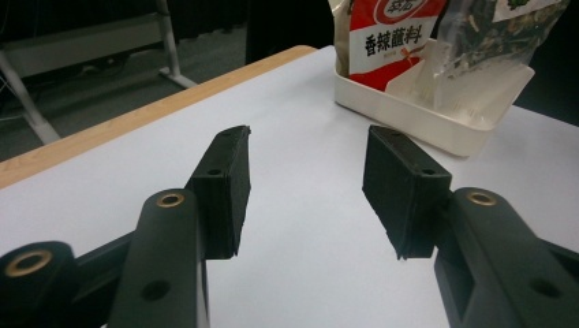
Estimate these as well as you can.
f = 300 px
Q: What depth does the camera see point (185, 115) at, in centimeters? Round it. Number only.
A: 42
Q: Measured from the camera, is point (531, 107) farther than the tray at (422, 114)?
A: yes
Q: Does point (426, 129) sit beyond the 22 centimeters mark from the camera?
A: yes
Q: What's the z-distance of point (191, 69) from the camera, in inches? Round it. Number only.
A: 80
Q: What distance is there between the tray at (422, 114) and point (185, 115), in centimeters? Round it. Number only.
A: 32
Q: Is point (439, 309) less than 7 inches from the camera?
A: no
